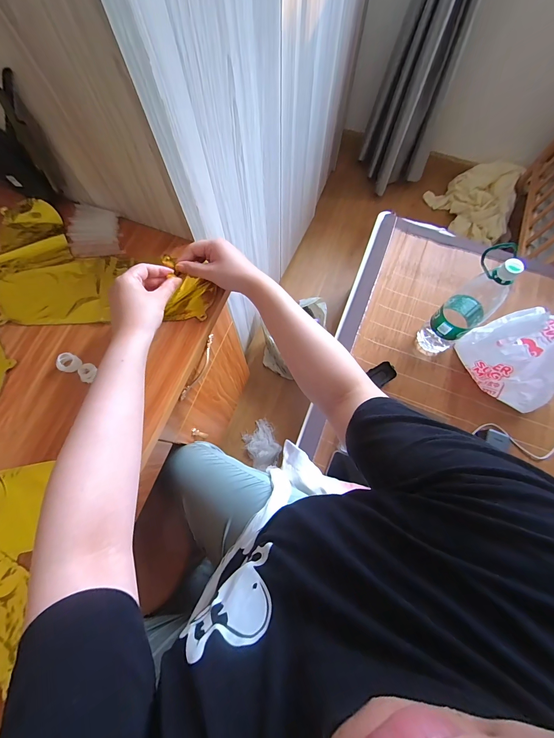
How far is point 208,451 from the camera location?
2.143 ft

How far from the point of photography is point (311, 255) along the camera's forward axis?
145.0 centimetres

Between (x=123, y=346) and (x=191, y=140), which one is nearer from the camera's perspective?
(x=123, y=346)

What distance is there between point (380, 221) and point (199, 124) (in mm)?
671

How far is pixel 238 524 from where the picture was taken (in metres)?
0.556

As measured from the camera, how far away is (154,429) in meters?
0.424

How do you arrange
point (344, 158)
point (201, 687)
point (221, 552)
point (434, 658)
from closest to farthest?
point (434, 658), point (201, 687), point (221, 552), point (344, 158)

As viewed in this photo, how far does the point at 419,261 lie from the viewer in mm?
890

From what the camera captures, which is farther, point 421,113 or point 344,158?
point 344,158

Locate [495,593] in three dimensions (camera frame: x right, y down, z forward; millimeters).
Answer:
(129, 133, 172)

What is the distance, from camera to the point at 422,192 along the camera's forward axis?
4.705ft

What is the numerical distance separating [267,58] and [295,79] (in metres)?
0.182

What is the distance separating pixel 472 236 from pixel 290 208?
2.937ft

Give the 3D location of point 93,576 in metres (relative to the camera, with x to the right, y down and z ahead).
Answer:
(-0.165, 0.187, 0.261)

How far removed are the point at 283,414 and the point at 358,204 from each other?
1.159m

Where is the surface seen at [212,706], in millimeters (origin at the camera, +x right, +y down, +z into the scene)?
(-43, 227, 196)

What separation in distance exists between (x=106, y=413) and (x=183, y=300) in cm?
23.4

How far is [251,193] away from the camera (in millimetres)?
681

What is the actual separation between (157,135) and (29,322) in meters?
0.348

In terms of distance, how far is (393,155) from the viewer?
50.59 inches

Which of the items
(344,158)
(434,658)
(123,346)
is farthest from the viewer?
(344,158)

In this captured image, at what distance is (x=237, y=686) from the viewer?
0.205 meters
